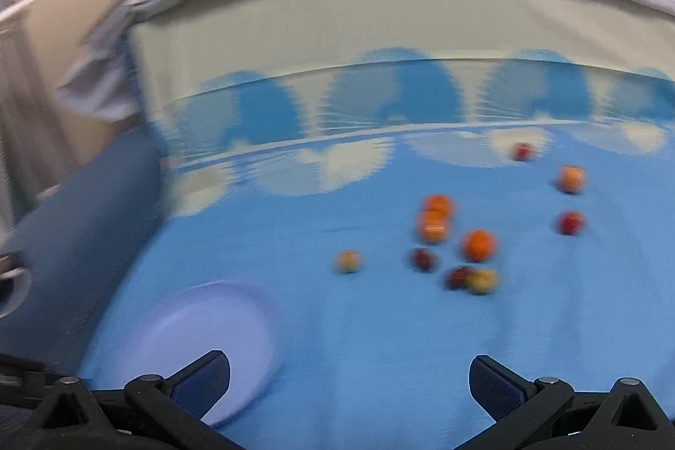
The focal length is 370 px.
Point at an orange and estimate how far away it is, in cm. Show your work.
Position in the image: (480, 244)
Edges: (479, 230), (479, 262)
Size in pixels = 262 - 230 = 32 px
Physical size ≈ 3.5 cm
Depth = focal length × physical size / size in pixels = 370 × 3.5 / 32 = 40.5 cm
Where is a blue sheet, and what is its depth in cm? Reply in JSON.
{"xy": [645, 296], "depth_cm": 29.4}
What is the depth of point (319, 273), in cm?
43.9
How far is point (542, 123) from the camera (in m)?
0.627
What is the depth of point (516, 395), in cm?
9.3
